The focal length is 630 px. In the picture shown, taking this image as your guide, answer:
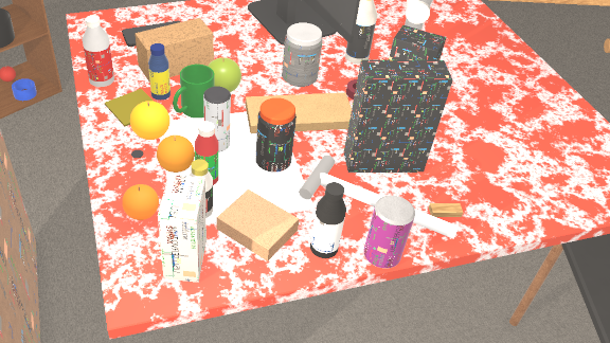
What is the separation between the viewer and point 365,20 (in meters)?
1.489

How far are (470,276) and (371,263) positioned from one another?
4.090ft

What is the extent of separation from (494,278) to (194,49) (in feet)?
4.539

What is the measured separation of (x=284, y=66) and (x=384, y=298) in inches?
39.87

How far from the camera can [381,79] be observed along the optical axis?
3.726ft

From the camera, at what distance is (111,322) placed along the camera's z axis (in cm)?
98.6

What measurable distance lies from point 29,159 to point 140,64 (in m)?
1.245

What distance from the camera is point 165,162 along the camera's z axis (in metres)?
1.200

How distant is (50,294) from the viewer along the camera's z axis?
202.1 centimetres

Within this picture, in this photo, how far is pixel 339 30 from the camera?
4.908 feet

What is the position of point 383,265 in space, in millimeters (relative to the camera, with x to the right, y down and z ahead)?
(135, 161, 1113)

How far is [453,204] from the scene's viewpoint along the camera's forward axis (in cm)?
123.6

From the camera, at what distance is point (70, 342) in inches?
75.10

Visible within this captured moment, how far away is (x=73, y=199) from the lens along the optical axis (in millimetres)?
2330

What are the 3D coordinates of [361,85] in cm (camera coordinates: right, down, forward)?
(10.2, -15.7, 117.1)

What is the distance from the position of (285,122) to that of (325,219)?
0.730ft

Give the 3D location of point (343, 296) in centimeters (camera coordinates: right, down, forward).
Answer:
(12.8, 42.0, 214.5)
